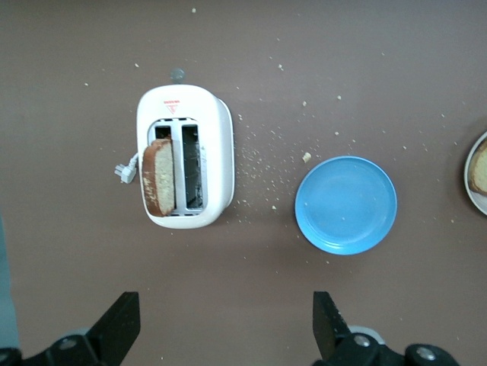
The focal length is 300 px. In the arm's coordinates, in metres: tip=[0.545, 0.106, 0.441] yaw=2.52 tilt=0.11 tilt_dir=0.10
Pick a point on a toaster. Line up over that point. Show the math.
Toaster: pixel (186, 157)
Where the gripper would land: (259, 181)
Error right in the picture ≈ -0.106 m
Error up in the picture ≈ 0.061 m
Picture right, in the arm's axes = (cos(yaw), sin(yaw)) = (cos(2.52), sin(2.52)) = (-0.813, 0.582)
Picture up, in the arm's axes = (-sin(yaw), cos(yaw)) = (-0.582, -0.813)
Move = error right × picture right + error up × picture up = -0.106 × (-0.813, 0.582) + 0.061 × (-0.582, -0.813) = (0.051, -0.111) m
Goal = tip + move = (0.545, 0.106) + (0.051, -0.111) = (0.596, -0.005) m
Length of the move = √(0.051² + (-0.111)²) = 0.122 m
Lined up already (within 0.02 m)? 0.122 ≥ 0.02, so no
